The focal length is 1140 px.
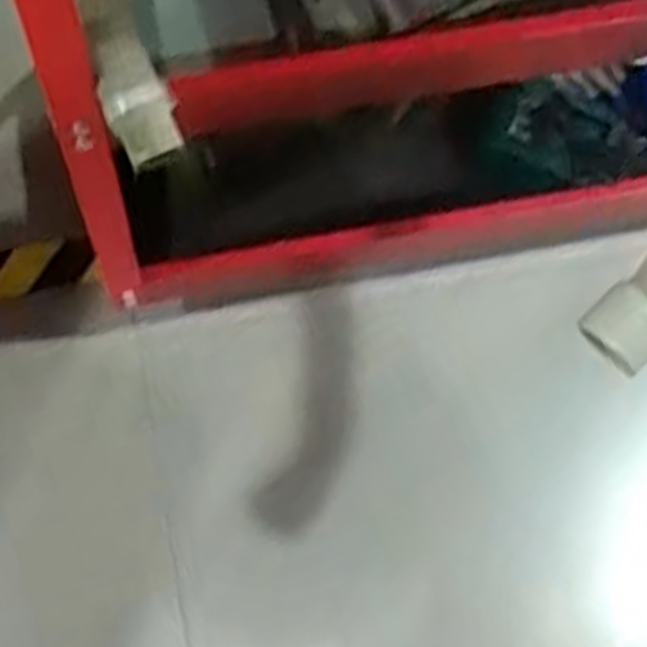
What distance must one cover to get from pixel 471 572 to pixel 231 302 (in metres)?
0.314

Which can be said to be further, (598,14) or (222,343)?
(222,343)

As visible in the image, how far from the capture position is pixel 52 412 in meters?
1.025

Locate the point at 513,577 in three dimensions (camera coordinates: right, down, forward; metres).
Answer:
(0.165, 0.221, 1.015)

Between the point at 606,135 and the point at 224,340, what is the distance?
367mm

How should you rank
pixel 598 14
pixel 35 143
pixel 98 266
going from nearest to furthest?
1. pixel 598 14
2. pixel 35 143
3. pixel 98 266

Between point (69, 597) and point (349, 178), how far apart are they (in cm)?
46.0

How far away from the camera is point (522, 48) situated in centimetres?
63.1

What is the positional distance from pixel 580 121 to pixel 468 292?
0.169 metres

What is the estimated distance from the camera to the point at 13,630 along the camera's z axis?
1.037 metres

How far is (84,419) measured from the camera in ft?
3.368

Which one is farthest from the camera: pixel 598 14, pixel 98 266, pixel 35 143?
pixel 98 266

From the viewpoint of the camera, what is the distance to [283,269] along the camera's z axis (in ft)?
3.070

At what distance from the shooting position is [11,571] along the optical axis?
1037 millimetres

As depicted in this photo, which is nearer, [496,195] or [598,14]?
[598,14]

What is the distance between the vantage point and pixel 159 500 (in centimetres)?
103.3

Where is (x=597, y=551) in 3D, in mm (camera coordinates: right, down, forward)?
(240, 199, 1022)

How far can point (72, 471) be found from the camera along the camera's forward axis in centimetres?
103.7

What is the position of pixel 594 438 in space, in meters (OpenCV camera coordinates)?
(0.238, 0.100, 1.019)

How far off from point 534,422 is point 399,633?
0.214 metres

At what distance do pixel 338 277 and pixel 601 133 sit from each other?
0.243 meters

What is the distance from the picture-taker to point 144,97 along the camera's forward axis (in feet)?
1.959
